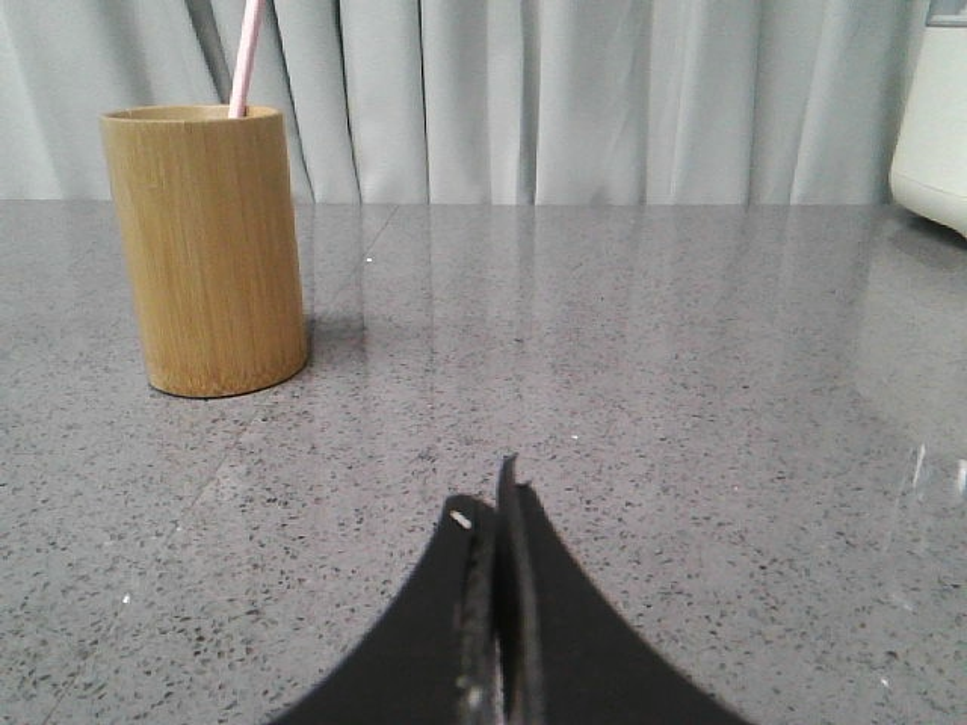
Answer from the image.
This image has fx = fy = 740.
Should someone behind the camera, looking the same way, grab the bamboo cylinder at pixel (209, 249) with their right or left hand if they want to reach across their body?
right
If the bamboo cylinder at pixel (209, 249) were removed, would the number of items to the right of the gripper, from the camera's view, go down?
no
